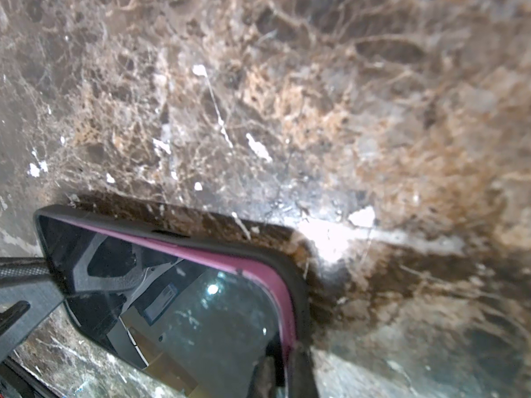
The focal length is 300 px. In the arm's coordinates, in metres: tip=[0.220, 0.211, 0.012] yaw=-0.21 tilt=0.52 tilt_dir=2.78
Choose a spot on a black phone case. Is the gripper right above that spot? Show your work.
Black phone case: at (299, 289)
Going straight down, the gripper lands at: (297, 335)
Gap right in the picture ≈ 0.001 m
Gap up in the picture ≈ 0.022 m
Picture right, in the arm's axes = (cos(yaw), sin(yaw)) = (cos(-0.21), sin(-0.21)) = (0.978, -0.208)
Picture up, in the arm's axes = (-sin(yaw), cos(yaw)) = (0.208, 0.978)
Move = gap right × picture right + gap up × picture up = 0.001 × (0.978, -0.208) + 0.022 × (0.208, 0.978) = (0.006, 0.021) m
New position = tip + move = (0.220, 0.211) + (0.006, 0.021) = (0.226, 0.232) m
Distance to move = √(0.006² + 0.021²) = 0.022 m
Lined up (within 0.02 m)? 0.022 ≥ 0.02, so no
